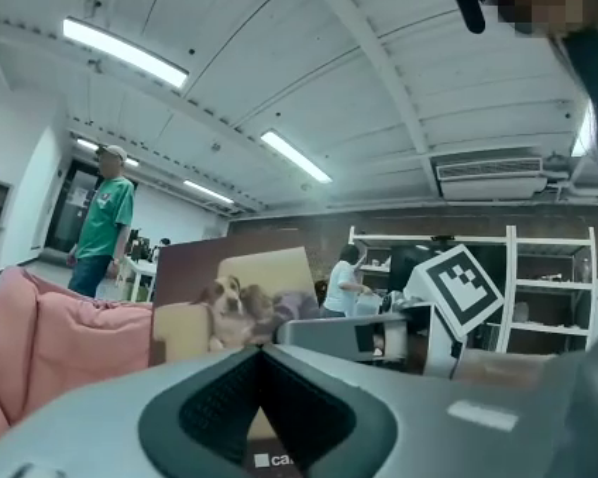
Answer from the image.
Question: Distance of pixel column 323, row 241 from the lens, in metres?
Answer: 4.11 m

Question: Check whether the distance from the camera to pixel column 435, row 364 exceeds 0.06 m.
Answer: yes

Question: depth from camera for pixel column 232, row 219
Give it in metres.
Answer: 5.00 m

